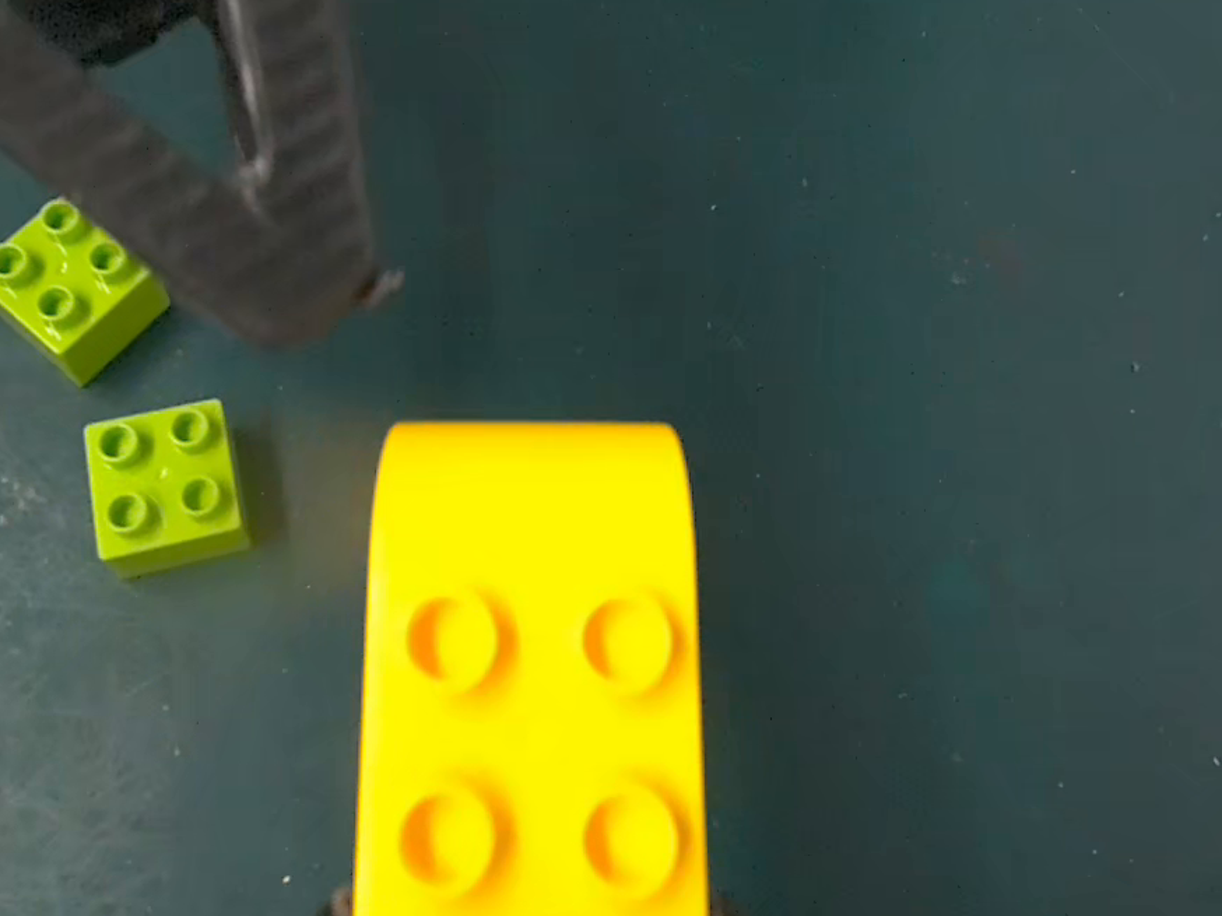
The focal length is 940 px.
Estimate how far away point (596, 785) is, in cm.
8.6
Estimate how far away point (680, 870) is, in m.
0.086
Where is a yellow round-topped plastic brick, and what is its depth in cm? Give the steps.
Position in the image: (534, 797)
Edges: (361, 754), (701, 754)
Size in the image = 701 − 361 = 340 px
Real size ≈ 3.1 cm
Depth = focal length × real size ÷ size in the image = 940 × 3.1 ÷ 340 = 8.6 cm
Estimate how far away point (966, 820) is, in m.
0.250
